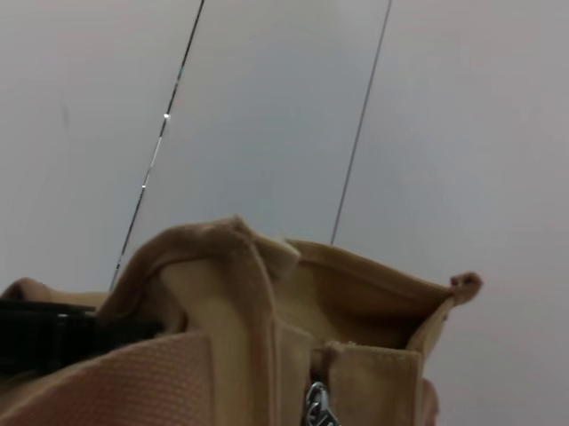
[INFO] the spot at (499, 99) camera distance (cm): 59.6
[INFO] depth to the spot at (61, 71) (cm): 77.2
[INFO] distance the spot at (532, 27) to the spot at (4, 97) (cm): 66.2
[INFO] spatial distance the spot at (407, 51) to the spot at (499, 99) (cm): 12.9
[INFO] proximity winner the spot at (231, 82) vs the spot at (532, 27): spot at (532, 27)
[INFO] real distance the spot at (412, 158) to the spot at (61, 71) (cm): 50.8
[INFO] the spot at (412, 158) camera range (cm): 61.9
